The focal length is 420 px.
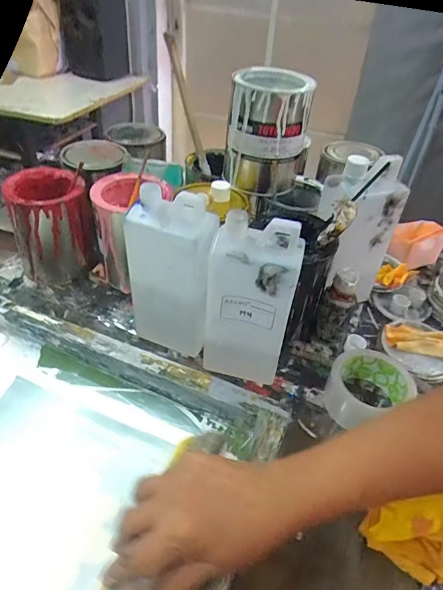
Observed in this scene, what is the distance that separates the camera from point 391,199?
532 millimetres

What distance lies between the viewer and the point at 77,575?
1.225 ft

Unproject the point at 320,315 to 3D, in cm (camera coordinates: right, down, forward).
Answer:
(13.1, 2.8, 55.4)

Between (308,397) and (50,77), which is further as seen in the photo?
(50,77)

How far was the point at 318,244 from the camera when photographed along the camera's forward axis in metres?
0.51

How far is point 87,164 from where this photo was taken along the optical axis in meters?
0.65

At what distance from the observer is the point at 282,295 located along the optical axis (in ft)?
1.44

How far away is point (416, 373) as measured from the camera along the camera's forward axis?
55.7 cm

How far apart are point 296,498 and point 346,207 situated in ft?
1.01

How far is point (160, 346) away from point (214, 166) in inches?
12.14

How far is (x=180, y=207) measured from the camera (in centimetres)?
44.1

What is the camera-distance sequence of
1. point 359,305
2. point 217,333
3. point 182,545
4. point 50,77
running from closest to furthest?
point 182,545 < point 217,333 < point 359,305 < point 50,77

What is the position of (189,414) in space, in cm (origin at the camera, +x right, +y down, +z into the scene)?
(-3.8, 14.1, 49.5)

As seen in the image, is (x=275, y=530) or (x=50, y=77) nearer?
(x=275, y=530)

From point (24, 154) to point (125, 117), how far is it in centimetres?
61.6

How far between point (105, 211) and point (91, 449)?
0.29 meters

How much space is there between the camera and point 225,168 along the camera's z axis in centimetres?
59.6

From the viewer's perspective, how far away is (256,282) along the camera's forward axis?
432 mm

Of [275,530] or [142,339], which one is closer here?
[275,530]

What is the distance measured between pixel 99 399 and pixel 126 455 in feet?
0.27

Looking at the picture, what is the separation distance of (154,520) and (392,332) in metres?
0.43

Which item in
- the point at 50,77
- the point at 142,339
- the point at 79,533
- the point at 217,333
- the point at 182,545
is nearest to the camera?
the point at 182,545

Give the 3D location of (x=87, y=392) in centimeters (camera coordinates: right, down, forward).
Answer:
(-16.2, 11.7, 50.8)
